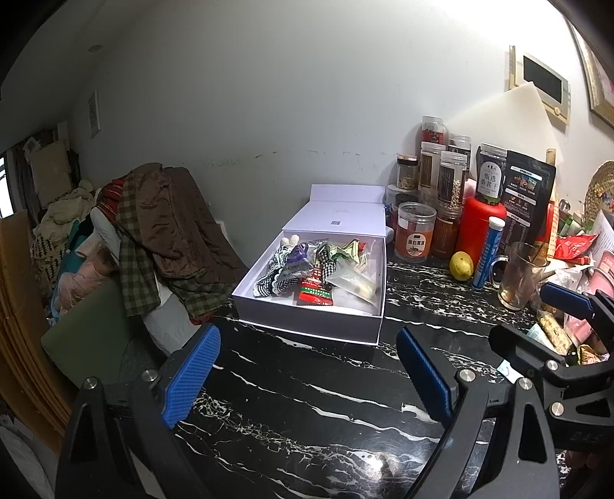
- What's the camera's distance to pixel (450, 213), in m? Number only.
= 0.424
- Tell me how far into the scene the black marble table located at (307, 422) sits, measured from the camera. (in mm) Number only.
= 224
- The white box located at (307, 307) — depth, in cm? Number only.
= 30.8
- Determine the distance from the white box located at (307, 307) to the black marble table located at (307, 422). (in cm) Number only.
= 15.0
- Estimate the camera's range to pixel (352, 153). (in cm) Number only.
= 62.6
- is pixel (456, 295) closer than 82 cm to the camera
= yep
